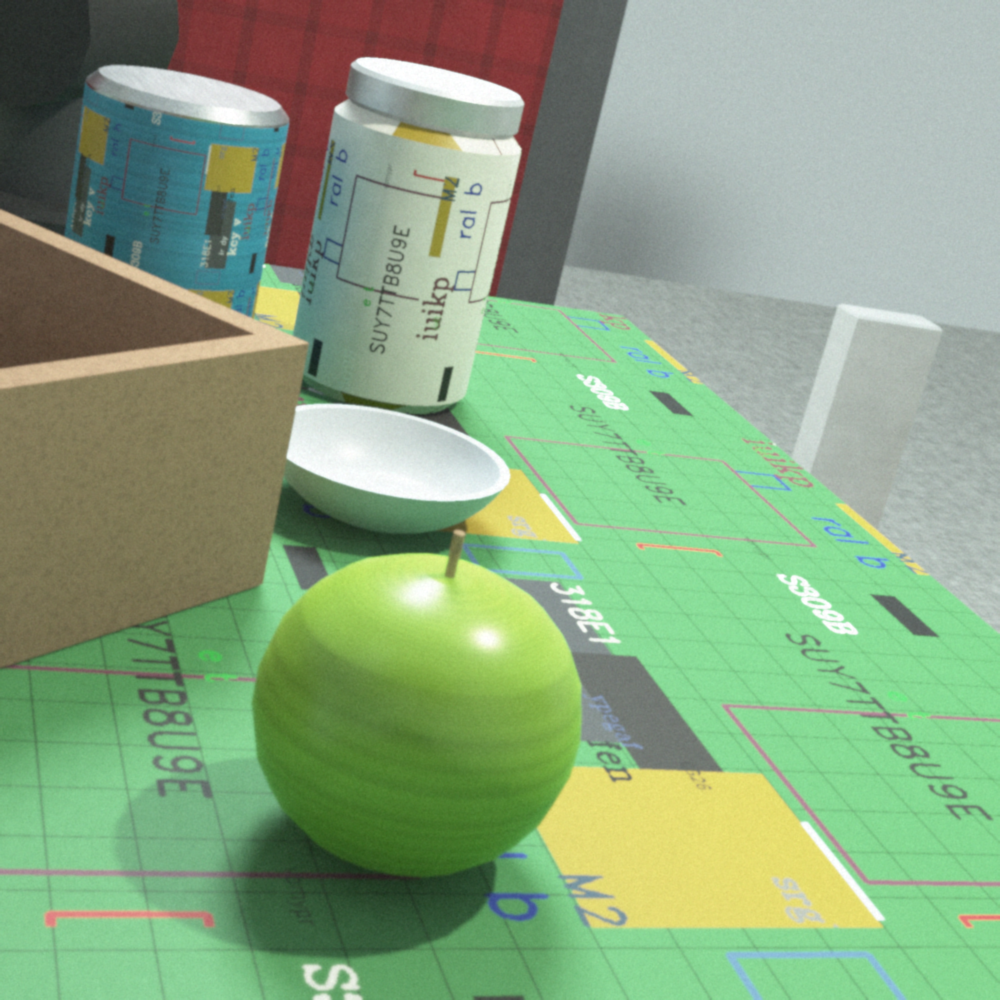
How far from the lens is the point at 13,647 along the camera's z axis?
1.351 ft

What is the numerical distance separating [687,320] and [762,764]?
477.3 centimetres

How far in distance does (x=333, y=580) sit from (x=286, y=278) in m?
0.492

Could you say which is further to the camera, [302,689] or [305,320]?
[305,320]

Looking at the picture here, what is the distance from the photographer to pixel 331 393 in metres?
0.666

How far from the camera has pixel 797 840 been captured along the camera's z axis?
1.383 ft

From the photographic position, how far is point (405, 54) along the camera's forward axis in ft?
3.484

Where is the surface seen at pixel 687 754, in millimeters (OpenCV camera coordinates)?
(51, 69, 451)

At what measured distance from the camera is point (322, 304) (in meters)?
0.657

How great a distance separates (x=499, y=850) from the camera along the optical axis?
0.354m

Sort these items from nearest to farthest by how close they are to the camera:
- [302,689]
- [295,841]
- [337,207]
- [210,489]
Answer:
1. [302,689]
2. [295,841]
3. [210,489]
4. [337,207]

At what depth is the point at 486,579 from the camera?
0.362 metres

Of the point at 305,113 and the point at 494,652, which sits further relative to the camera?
the point at 305,113

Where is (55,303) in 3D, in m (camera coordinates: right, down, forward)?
(-0.134, -0.059, 0.503)

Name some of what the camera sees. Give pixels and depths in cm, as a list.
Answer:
- bowl (389, 466): 59.0 cm

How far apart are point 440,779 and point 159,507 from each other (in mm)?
140

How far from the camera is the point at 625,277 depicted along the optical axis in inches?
218.51

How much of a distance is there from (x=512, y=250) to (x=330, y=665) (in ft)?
9.024
